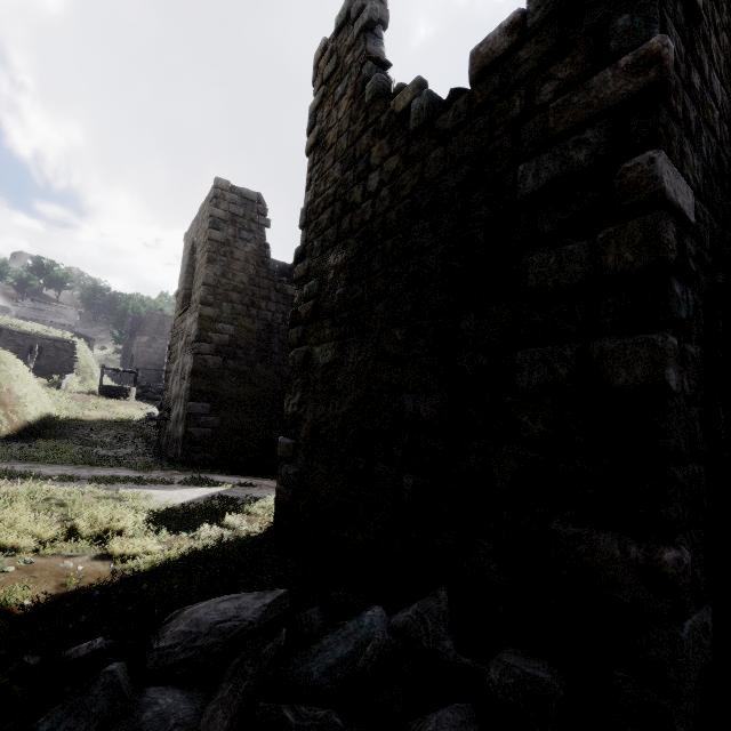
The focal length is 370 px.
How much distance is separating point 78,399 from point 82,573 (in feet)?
68.3

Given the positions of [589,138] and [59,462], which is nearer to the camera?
[589,138]

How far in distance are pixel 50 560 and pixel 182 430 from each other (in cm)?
872

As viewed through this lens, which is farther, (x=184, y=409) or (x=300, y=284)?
(x=184, y=409)

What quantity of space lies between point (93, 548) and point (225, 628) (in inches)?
114

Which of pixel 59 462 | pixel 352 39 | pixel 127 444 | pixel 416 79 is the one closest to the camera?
pixel 416 79

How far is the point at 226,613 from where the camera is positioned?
10.0ft

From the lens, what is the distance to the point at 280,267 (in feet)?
68.2

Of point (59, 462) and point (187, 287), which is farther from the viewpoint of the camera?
point (187, 287)

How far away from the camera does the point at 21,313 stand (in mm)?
39594

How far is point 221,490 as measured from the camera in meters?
8.71

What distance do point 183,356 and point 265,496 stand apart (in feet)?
25.8

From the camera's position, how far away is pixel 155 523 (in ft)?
19.8

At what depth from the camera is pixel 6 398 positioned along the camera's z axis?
511 inches

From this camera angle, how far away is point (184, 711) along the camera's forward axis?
2320mm

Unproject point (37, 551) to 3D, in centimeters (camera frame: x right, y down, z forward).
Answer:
(-385, 218, 429)

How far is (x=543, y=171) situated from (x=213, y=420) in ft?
40.9

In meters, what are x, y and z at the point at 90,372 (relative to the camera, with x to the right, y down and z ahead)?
(-19.58, 0.53, 26.05)

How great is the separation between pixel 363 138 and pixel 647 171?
4.53 m

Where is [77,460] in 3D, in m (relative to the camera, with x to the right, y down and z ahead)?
(-7.65, 2.53, 9.70)

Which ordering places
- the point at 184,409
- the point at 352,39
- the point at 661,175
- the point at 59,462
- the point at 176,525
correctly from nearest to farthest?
the point at 661,175, the point at 176,525, the point at 352,39, the point at 59,462, the point at 184,409

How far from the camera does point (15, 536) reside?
4.46 meters

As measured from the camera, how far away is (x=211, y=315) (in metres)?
13.0
